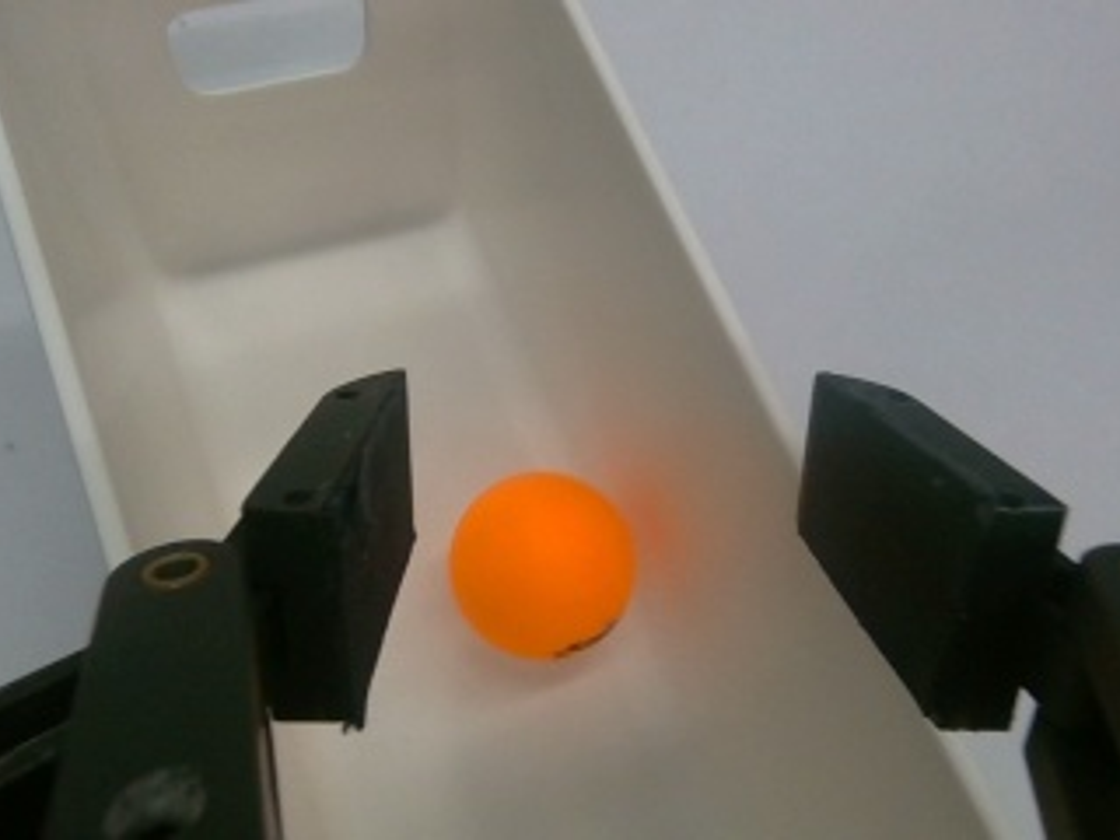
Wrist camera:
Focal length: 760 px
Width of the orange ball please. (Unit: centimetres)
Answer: 4.2 cm.
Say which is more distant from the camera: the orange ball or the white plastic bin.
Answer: The white plastic bin.
